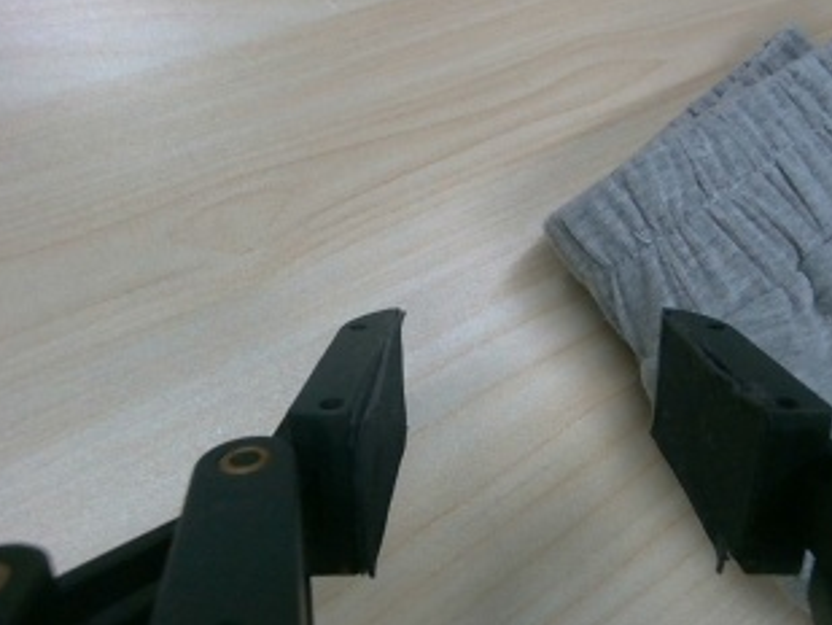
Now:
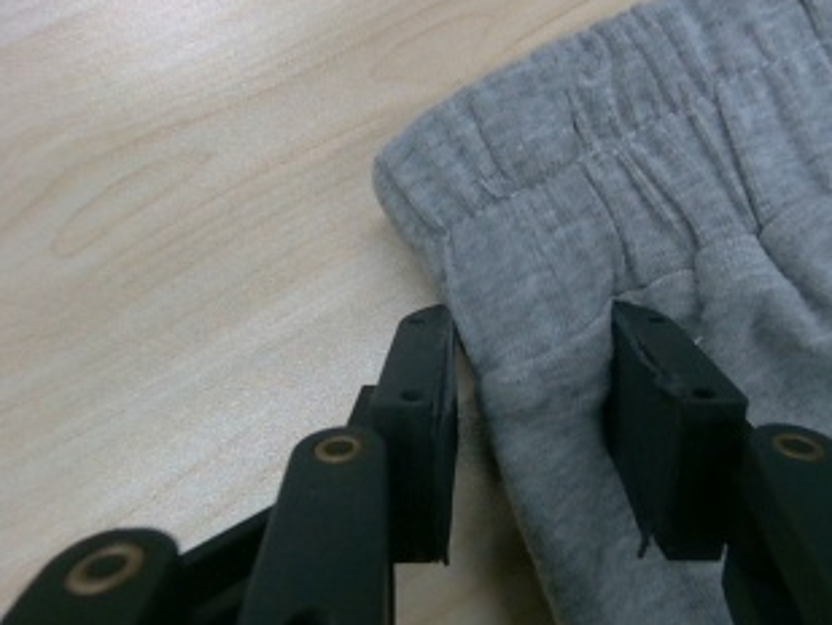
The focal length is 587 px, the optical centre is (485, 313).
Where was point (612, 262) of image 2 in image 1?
moved
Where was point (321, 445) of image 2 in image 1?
on the gripper
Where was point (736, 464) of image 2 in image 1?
on the gripper
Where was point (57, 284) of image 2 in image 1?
out of view
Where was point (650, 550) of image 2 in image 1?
on the gripper
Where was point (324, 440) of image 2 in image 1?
on the gripper
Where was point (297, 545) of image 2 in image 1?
on the gripper
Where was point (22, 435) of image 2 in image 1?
out of view
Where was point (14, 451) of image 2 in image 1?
out of view
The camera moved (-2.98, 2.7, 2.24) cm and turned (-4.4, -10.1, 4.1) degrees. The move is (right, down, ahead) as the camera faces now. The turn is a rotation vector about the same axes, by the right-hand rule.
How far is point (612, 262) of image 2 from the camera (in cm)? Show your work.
Match in image 1: it moved, so can't triangulate
Depth by eye ≈ 9.1 cm
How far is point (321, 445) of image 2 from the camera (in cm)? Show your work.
Match in image 1: it moves with the camera, so can't triangulate
Depth by eye ≈ 6.5 cm
